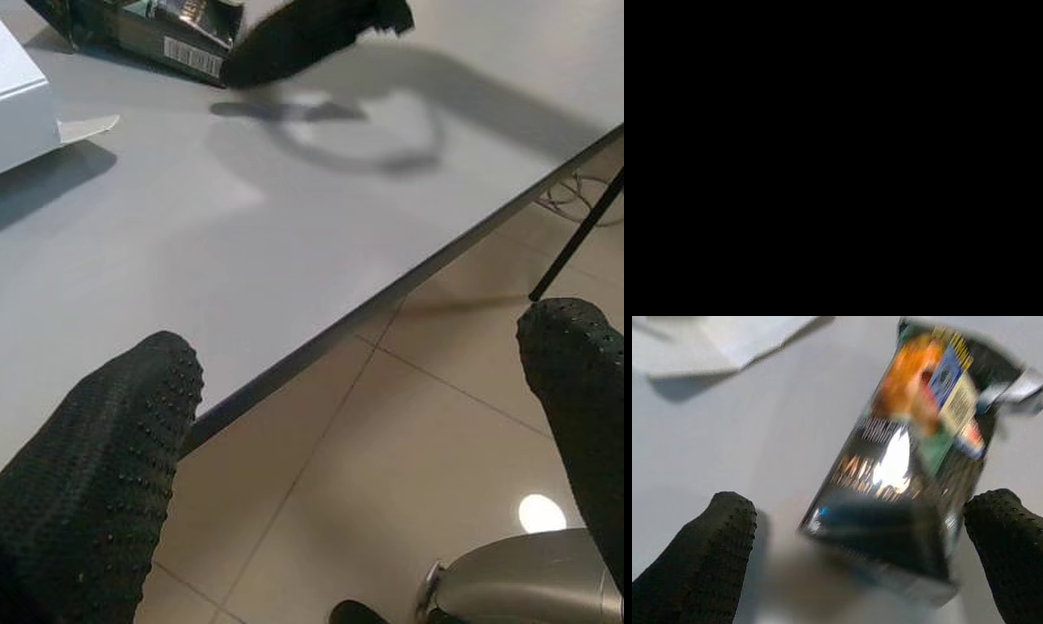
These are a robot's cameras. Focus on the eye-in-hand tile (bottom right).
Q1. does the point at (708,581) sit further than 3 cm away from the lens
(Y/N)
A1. Y

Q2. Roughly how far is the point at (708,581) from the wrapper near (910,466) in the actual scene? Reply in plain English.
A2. The distance of the point at (708,581) from the wrapper near (910,466) is about 6.4 cm.

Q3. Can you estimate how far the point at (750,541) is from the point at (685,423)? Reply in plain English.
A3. Measured in 3D, the distance from the point at (685,423) to the point at (750,541) is 6.5 cm.

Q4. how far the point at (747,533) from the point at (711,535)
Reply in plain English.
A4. The point at (747,533) and the point at (711,535) are 1.9 cm apart.

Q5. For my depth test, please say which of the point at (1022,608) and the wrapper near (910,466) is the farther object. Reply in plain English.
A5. Of the point at (1022,608) and the wrapper near (910,466), the more distant from the viewpoint is the wrapper near (910,466).

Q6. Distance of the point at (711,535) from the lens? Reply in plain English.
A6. In camera coordinates, the point at (711,535) has a depth of 7.0 cm.

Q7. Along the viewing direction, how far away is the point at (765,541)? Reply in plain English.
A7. The camera is separated from the point at (765,541) by 10.9 cm.

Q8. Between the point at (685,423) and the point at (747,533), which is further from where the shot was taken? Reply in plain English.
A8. Of the two, the point at (747,533) and the point at (685,423), the farther is the point at (685,423).

